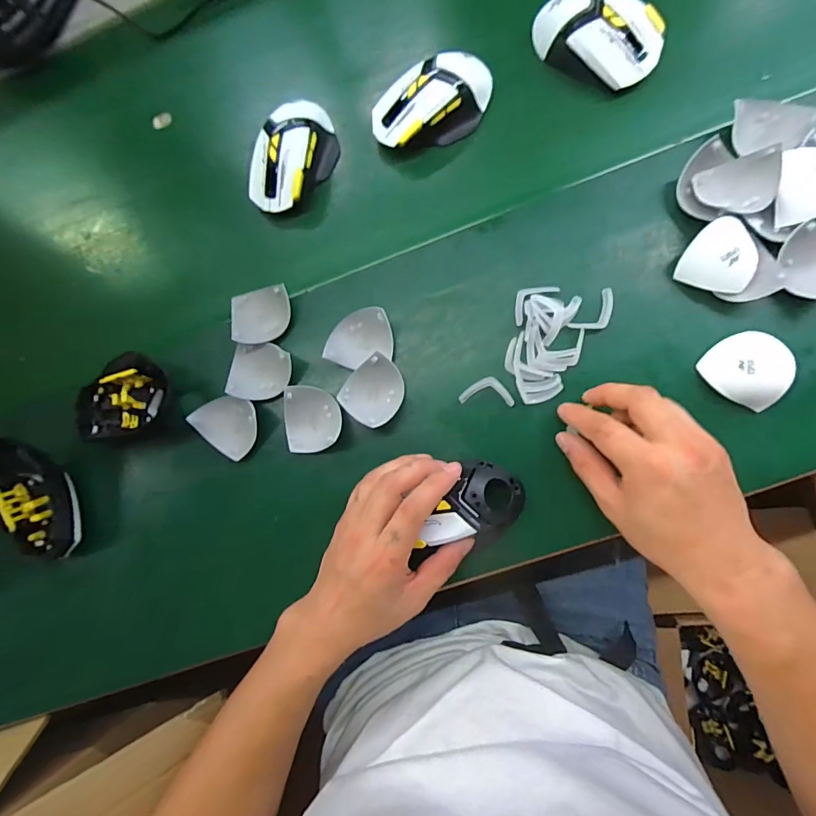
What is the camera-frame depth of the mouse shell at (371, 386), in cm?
38.4
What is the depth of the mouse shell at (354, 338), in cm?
38.9
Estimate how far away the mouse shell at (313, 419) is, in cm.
38.8
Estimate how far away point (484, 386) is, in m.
0.38
